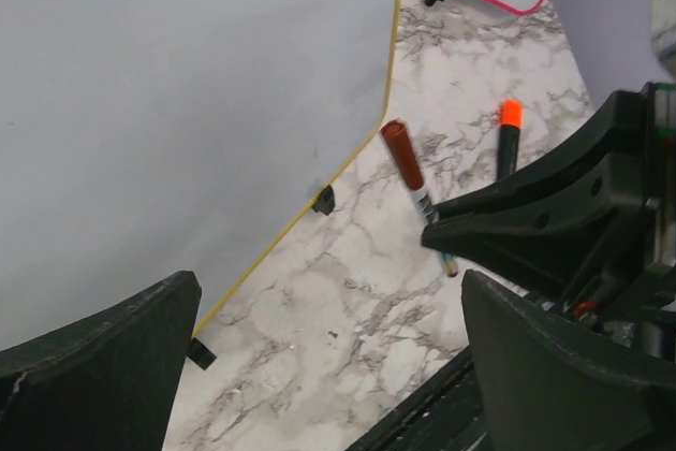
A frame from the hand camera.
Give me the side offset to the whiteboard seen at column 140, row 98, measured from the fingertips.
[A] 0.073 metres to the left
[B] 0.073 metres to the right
A

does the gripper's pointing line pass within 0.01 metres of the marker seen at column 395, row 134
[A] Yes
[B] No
B

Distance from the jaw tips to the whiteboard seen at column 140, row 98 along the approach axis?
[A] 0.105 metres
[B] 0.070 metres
B

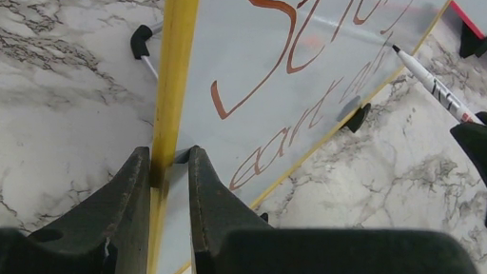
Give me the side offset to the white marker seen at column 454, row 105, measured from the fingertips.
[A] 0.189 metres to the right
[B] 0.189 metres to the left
A

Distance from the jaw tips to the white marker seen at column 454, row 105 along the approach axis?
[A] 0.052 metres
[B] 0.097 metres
B

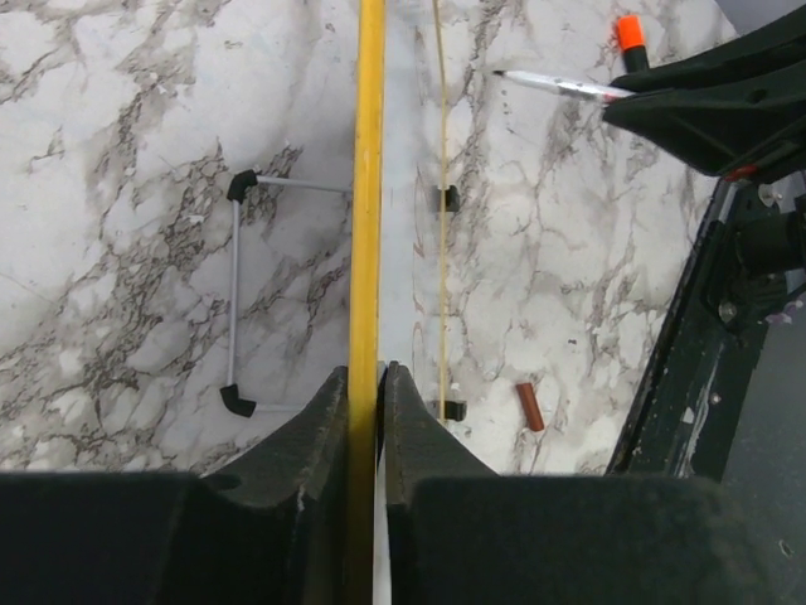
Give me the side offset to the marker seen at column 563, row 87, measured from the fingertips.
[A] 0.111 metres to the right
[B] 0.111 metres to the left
A

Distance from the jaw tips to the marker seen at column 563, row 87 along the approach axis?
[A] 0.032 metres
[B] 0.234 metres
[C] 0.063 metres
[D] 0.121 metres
B

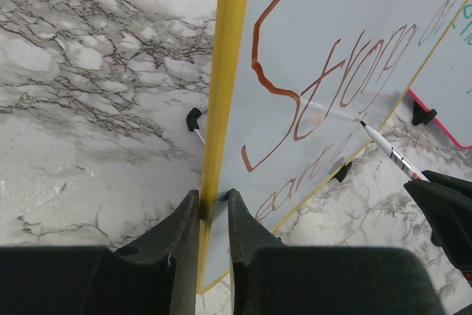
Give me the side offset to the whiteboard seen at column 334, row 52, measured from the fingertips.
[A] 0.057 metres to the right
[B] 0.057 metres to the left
A

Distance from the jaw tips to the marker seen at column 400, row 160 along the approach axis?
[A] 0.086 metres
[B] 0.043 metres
A

